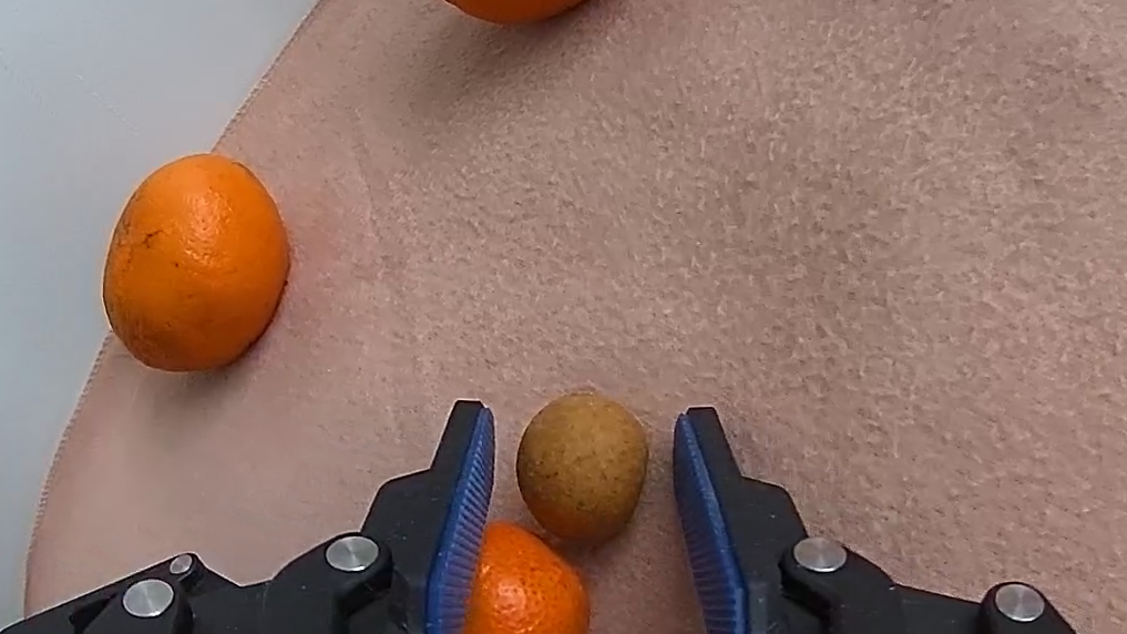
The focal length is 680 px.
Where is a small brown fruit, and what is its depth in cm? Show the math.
Location: (582, 466)
Edge pixels: (519, 446), (642, 490)
Span in the image = sqrt((642 - 519)^2 + (490 - 446)^2) = 131 px
True span ≈ 2.3 cm
Distance from the camera = focal length * true span / span in the image = 680 * 2.3 / 131 = 11.9 cm
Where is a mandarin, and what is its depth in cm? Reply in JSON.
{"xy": [522, 610], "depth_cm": 10.2}
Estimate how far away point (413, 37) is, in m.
0.230
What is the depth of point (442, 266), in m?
0.174
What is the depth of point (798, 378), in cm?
11.6
